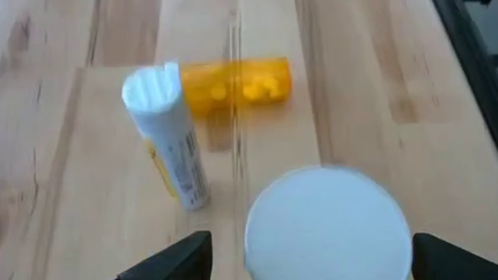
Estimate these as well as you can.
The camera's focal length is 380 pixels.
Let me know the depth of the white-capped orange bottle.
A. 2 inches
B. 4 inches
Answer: B
